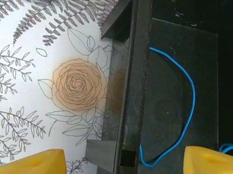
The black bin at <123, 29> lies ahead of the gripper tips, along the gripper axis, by 10.9 cm.
